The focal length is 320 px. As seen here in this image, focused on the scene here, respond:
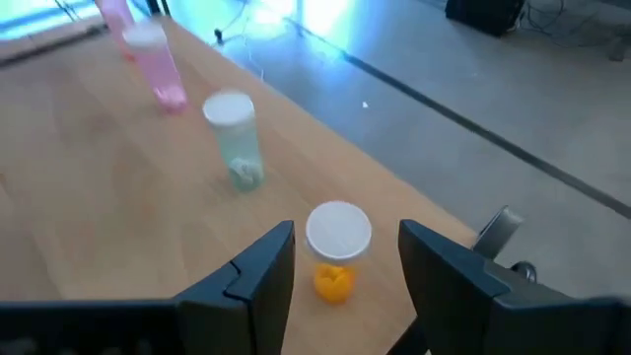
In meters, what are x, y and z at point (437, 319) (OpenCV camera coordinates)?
(0.029, 0.036, 0.080)

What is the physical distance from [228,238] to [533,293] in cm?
16.5

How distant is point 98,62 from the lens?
0.30 m

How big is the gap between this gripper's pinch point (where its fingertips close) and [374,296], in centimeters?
8.3

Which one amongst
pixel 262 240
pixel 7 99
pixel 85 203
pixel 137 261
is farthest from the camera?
pixel 7 99

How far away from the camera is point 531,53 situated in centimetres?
213.6

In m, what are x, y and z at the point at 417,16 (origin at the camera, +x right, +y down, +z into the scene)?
(0.724, -1.224, 2.413)

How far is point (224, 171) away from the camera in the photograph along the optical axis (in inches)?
8.82

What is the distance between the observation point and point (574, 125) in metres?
1.73

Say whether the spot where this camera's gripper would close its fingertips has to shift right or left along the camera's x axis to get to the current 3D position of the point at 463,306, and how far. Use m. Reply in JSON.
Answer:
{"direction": "right", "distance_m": 0.020}

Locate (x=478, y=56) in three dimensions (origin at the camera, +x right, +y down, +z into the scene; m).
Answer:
(1.031, -0.797, 2.094)

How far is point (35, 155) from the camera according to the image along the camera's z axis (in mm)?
229

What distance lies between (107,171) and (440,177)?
1.42 metres

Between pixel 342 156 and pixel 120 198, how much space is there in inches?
6.02

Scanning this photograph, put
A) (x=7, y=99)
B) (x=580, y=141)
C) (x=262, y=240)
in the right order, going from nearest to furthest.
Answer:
(x=262, y=240), (x=7, y=99), (x=580, y=141)

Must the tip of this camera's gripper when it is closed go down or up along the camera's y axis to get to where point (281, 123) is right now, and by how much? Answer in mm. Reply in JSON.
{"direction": "up", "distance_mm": 61}

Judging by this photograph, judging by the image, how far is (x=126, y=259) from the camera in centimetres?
18.3

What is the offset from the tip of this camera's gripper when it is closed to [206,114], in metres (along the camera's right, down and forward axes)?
(-0.072, -0.052, 0.060)

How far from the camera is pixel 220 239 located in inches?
7.58

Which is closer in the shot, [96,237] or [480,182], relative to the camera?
[96,237]

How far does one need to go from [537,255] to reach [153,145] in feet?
4.71

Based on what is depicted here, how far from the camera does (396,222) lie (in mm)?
204

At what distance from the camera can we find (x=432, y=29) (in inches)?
90.72

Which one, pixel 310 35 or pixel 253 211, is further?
pixel 310 35

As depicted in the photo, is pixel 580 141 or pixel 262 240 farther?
pixel 580 141

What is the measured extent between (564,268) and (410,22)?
190.9 centimetres

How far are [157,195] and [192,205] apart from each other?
0.087 feet
